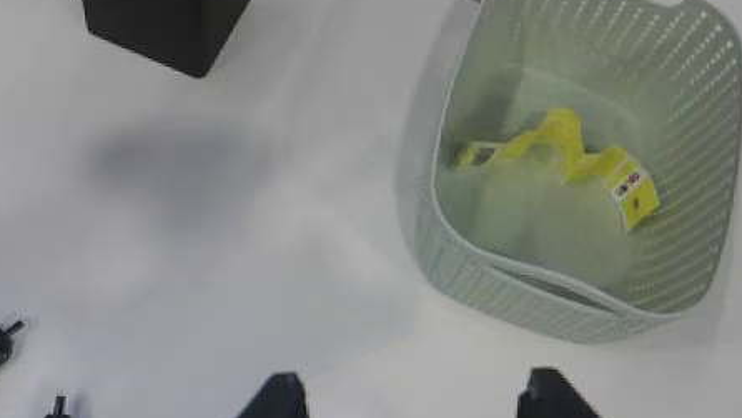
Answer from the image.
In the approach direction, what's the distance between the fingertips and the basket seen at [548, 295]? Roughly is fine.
23 cm more.

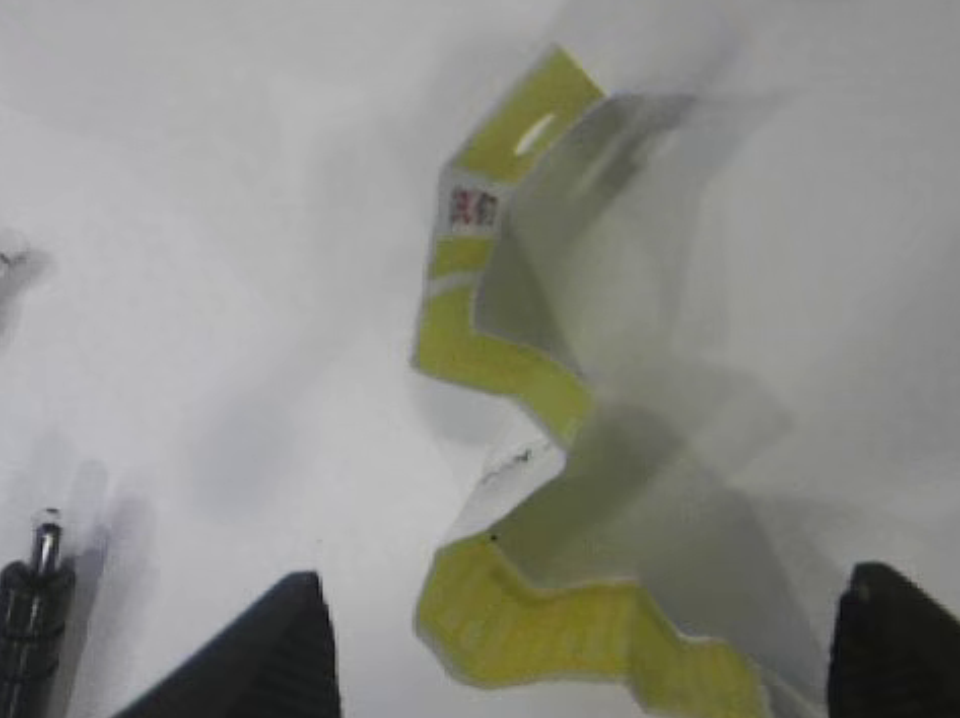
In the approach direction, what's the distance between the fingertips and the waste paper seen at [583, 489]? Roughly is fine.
4 cm more.

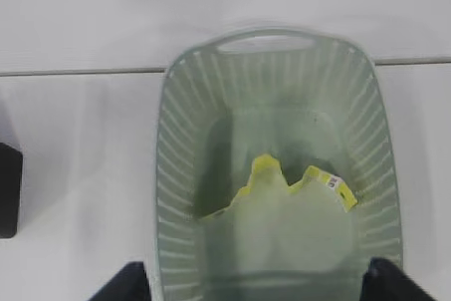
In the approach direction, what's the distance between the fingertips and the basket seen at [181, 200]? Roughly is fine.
22 cm more.

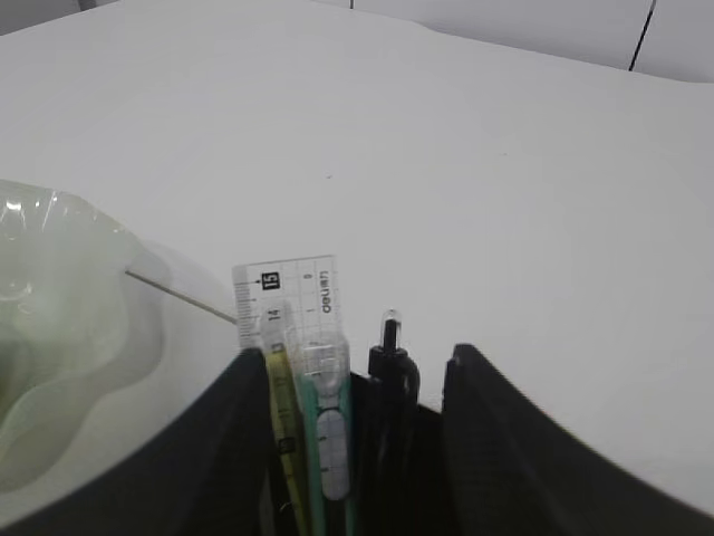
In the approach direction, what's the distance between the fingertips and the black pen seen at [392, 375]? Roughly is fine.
3 cm more.

